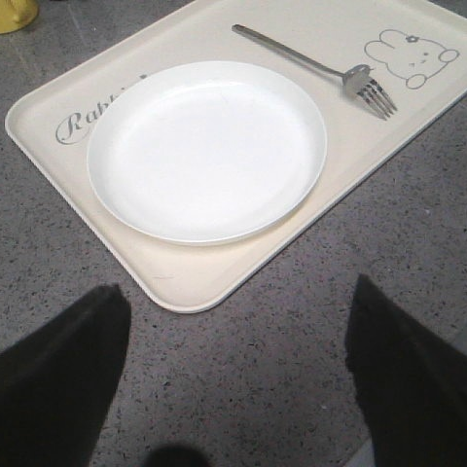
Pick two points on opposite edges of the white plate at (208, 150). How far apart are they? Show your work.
Actual size ≈ 18.0 cm
Edge pixels: (88, 152), (325, 152)
Size in the image = 325 − 88 = 237 px
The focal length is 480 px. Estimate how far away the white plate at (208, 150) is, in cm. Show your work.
Distance = focal length × actual size / size in the image = 480 × 18.0 / 237 = 36.5 cm
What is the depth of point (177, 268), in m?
0.326
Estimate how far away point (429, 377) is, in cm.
8.1
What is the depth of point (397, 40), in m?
0.447
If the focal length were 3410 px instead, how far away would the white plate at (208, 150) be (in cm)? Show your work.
Distance = focal length × actual size / size in the image = 3410 × 18.0 / 237 = 259.0 cm
